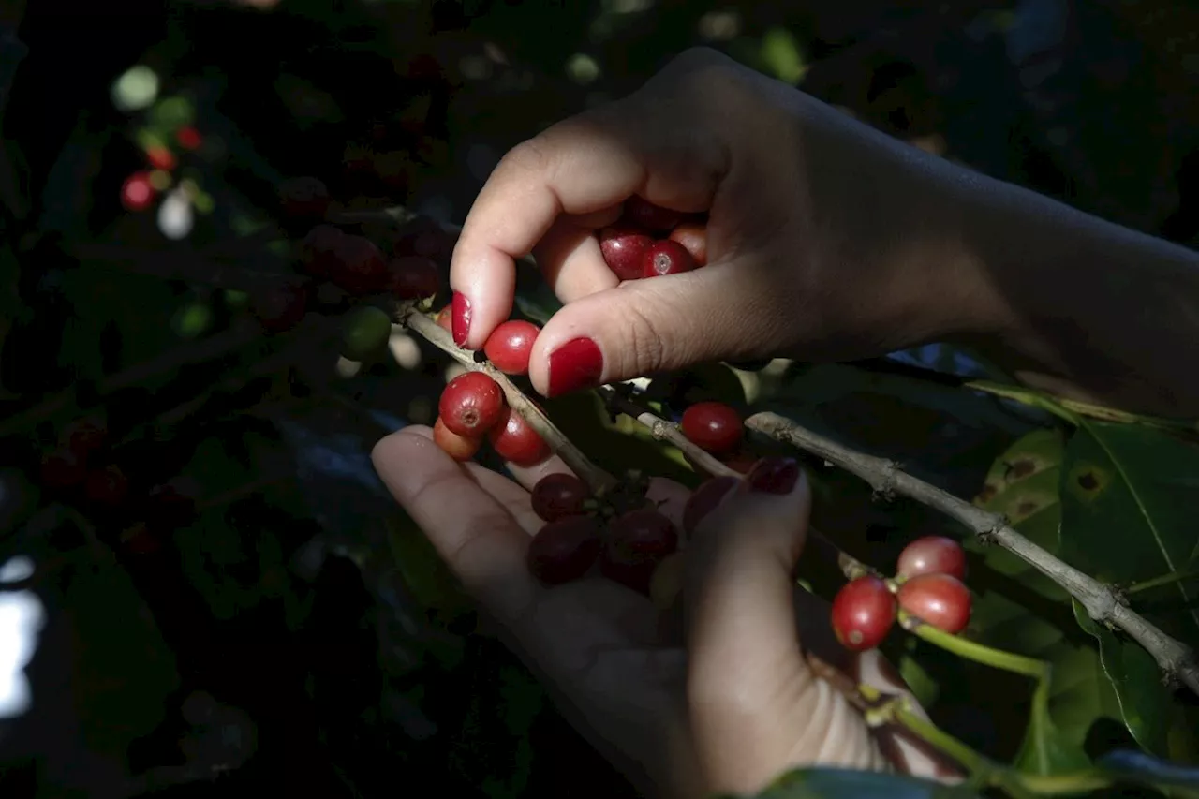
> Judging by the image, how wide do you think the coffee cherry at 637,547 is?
~1.5cm
